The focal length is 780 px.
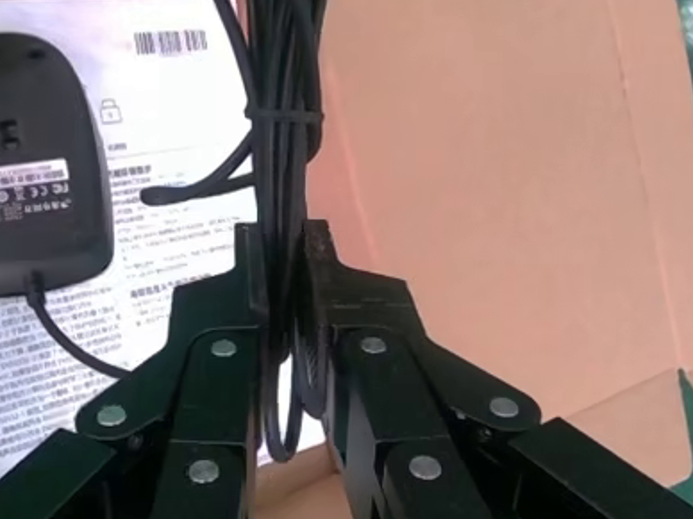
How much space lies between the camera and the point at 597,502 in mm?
91

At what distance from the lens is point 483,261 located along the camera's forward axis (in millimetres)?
356

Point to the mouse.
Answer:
(15,166)

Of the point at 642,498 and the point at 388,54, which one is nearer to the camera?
the point at 642,498

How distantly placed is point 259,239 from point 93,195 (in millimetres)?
141

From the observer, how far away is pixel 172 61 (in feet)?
1.01

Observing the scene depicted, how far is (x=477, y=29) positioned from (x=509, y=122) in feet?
0.15

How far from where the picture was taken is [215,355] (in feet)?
0.38

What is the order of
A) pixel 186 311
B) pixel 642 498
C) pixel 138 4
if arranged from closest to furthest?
pixel 642 498
pixel 186 311
pixel 138 4

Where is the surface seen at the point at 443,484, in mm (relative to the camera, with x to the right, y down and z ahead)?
(10, 25, 89)

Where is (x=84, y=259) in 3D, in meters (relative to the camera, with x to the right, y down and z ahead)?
(-0.091, 0.000, 0.263)

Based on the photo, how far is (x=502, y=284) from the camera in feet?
1.19

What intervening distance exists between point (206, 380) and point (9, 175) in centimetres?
17.2

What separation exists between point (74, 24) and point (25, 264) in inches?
3.93

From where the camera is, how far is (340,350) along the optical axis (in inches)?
4.62

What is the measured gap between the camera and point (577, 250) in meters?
0.40

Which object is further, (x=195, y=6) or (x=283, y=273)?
(x=195, y=6)

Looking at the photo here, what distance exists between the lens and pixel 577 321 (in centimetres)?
39.4
